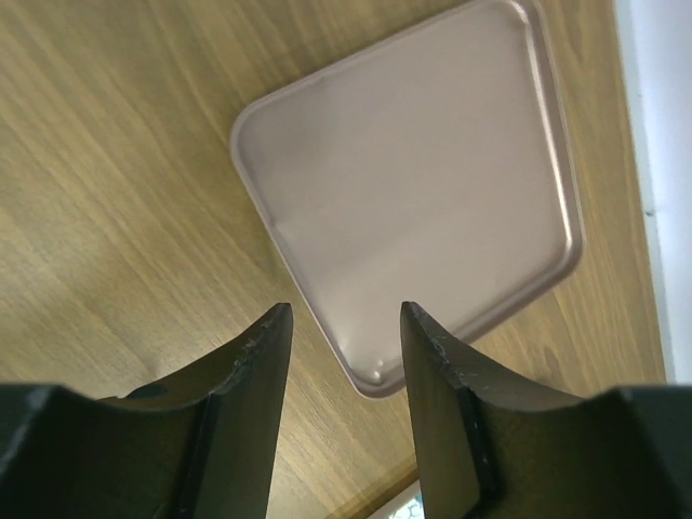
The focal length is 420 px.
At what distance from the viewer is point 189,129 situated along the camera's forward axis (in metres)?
0.190

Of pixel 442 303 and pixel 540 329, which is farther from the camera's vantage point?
pixel 540 329

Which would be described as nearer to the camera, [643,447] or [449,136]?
[643,447]

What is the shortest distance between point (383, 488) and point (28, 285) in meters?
0.245

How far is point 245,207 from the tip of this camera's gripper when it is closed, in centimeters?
8.9

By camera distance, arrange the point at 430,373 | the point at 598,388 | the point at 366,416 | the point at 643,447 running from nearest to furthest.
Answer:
the point at 643,447 → the point at 430,373 → the point at 366,416 → the point at 598,388

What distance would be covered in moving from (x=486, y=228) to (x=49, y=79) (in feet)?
0.766

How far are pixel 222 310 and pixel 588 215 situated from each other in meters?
0.255

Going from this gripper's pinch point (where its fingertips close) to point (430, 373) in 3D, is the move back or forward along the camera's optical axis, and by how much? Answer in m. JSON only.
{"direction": "back", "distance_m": 0.052}

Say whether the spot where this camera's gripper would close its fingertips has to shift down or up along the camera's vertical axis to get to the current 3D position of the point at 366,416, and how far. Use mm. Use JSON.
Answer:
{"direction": "down", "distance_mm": 81}

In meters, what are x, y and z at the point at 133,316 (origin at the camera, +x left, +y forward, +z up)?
(0.104, 0.202, -0.026)

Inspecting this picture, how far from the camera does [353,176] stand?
0.224m

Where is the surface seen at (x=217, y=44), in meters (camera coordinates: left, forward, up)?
(0.058, 0.185, 0.096)

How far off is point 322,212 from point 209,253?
61mm

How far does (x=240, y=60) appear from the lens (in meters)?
0.190

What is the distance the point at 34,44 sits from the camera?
0.162m

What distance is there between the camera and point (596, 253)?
31.0 centimetres

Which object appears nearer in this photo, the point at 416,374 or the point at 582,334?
the point at 416,374

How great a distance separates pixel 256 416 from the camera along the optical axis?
9.5 cm

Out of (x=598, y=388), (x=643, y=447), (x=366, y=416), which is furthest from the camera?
(x=598, y=388)

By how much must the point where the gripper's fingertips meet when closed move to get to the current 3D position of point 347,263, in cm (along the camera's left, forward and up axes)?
(-0.1, 8.7, 1.7)

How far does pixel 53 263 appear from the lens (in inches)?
7.24

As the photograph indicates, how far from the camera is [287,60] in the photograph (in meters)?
0.197

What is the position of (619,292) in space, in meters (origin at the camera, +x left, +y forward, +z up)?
(-0.213, 0.332, -0.023)

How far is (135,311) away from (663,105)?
0.349 meters

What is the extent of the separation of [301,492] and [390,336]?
0.116m

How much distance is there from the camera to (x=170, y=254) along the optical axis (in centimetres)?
20.1
